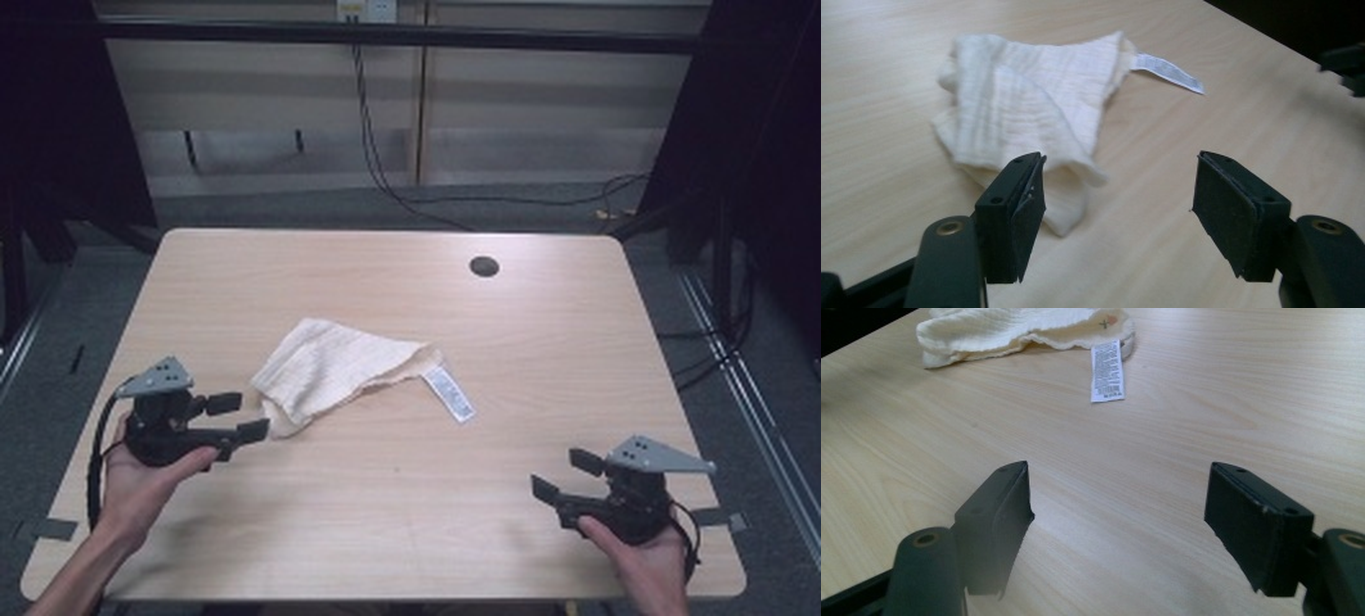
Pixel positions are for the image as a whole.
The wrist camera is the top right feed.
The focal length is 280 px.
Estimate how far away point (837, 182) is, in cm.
17.1
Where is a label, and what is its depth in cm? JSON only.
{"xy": [1168, 69], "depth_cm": 33.6}
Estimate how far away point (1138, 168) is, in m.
0.23
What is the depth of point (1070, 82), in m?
0.26
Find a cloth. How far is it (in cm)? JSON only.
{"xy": [1025, 96], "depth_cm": 19.8}
